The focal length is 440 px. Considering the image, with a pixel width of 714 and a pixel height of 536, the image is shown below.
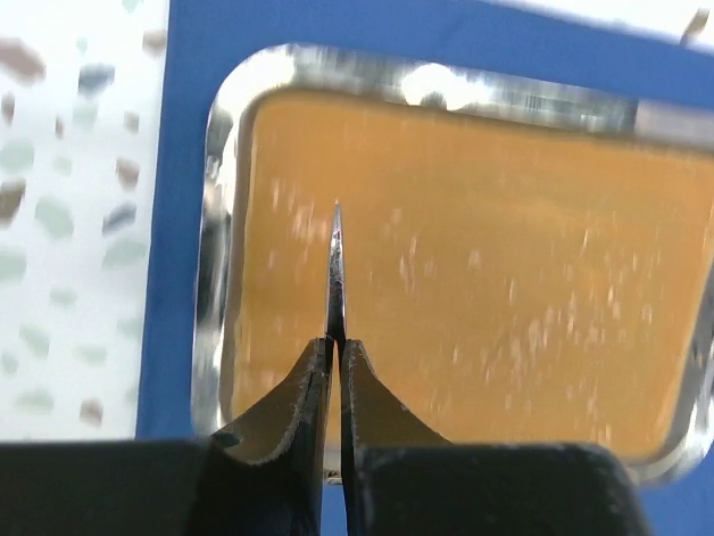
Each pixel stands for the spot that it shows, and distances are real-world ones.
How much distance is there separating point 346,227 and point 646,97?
148 millimetres

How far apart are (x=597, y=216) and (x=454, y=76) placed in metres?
0.093

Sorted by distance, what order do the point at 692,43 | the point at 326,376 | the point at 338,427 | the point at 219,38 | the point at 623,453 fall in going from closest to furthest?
the point at 338,427, the point at 326,376, the point at 219,38, the point at 692,43, the point at 623,453

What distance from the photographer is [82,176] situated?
0.188 metres

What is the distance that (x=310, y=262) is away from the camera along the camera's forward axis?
19.6 cm

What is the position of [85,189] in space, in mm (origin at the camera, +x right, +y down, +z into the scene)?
(-116, -33, 189)

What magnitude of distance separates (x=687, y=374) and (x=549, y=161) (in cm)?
13.4

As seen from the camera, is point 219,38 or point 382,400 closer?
point 382,400

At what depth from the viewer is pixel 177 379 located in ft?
0.666

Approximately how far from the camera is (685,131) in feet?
0.646

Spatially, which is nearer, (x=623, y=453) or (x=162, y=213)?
(x=162, y=213)

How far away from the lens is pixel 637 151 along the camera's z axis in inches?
7.85

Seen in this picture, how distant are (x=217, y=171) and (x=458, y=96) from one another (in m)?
0.102

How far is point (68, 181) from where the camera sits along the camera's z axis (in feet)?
0.617

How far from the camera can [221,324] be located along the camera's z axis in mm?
192

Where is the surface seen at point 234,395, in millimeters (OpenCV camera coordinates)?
(-56, 59, 204)

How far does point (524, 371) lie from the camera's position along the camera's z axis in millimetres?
215
